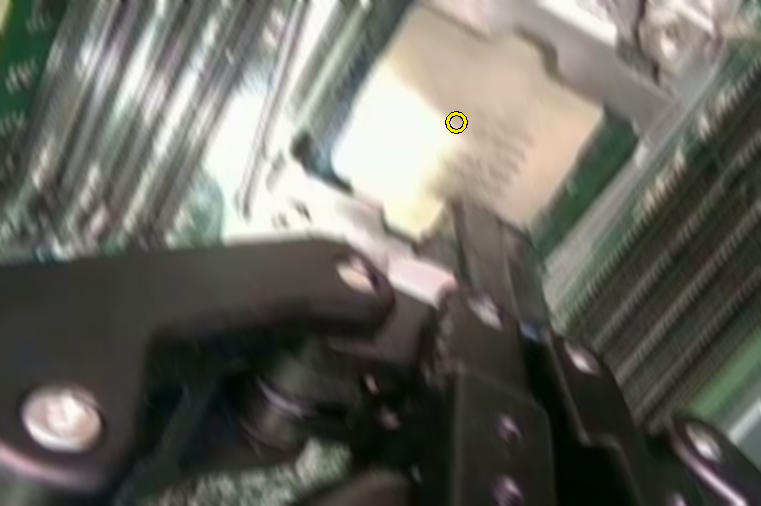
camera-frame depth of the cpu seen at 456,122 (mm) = 169
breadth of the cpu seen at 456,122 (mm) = 43
